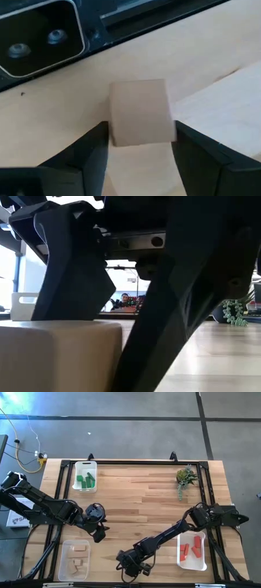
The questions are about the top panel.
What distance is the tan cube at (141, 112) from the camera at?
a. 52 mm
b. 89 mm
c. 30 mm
b. 89 mm
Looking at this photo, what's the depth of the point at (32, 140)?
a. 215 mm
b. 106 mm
b. 106 mm
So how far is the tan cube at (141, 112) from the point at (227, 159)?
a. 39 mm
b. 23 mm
a. 39 mm
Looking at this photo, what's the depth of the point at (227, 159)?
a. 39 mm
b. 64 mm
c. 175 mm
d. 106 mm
b. 64 mm
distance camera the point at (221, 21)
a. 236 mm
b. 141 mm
b. 141 mm
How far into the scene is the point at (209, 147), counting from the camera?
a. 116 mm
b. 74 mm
b. 74 mm
